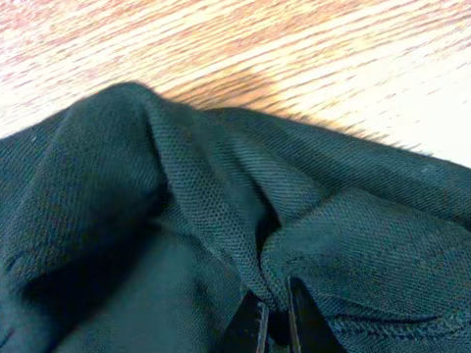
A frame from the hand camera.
Question: hmm, the garment at pixel x=156, y=205... left of my hand or right? Tell me briefly.
Answer: For the garment at pixel x=156, y=205, it's left.

Question: As viewed from the wrist camera, by how much is the garment at pixel x=156, y=205 above or below the gripper's line? Tell me briefly.
Answer: Should be 2.0 centimetres up.

Question: Forward distance along the tool axis, fingertips to the garment at pixel x=156, y=205? Tell me briefly.
Answer: 1.7 centimetres along the approach axis.

